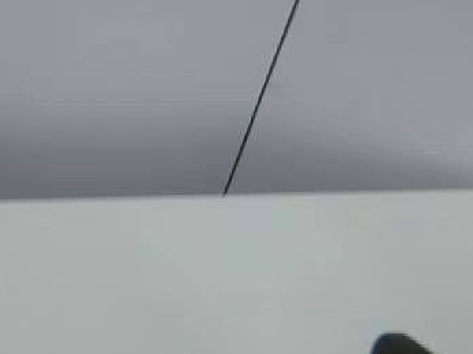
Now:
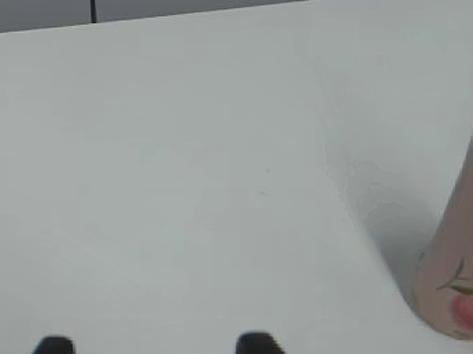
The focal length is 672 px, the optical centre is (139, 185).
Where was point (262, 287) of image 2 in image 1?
out of view
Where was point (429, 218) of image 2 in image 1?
out of view
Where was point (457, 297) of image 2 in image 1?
out of view
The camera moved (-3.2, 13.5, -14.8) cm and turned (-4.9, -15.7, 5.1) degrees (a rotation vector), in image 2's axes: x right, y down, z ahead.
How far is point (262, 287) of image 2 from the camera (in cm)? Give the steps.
Match in image 1: out of view, so can't triangulate
Depth ≈ 43.2 cm
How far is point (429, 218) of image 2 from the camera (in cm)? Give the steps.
Match in image 1: out of view, so can't triangulate
Depth ≈ 47.2 cm
